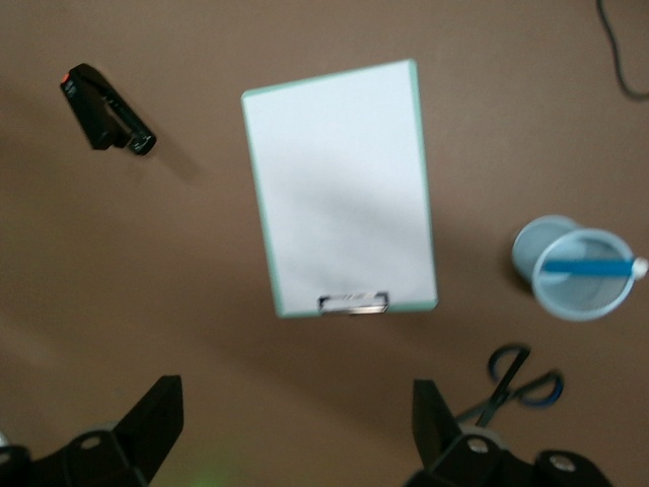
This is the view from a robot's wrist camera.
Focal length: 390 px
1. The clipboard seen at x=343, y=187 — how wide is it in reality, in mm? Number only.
224
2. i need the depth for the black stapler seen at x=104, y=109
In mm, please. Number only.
492
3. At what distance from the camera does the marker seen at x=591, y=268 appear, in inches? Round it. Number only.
15
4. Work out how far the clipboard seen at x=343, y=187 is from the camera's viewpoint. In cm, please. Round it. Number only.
51
